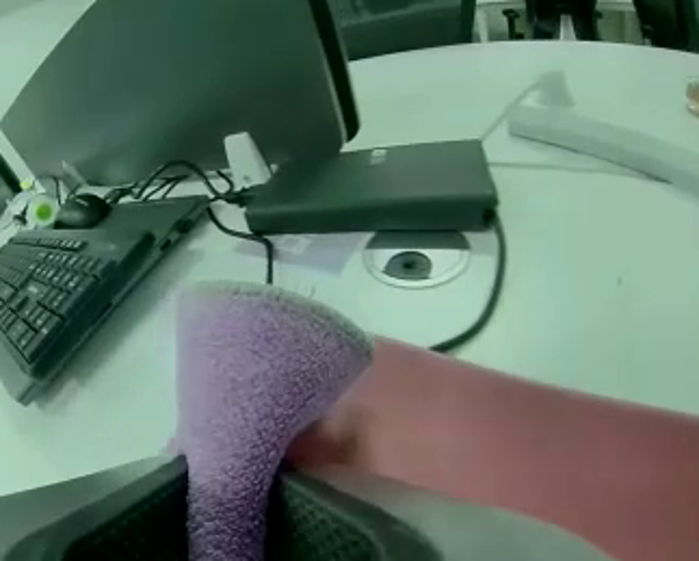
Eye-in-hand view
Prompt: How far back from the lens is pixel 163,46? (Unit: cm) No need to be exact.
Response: 25 centimetres

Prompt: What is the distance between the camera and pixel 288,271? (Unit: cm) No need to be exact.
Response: 23 centimetres

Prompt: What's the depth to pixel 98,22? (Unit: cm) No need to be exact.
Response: 23 centimetres

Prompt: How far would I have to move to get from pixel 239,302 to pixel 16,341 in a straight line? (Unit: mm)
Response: 220 millimetres

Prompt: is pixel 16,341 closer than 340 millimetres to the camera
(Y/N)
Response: Y

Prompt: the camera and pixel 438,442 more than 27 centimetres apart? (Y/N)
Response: N

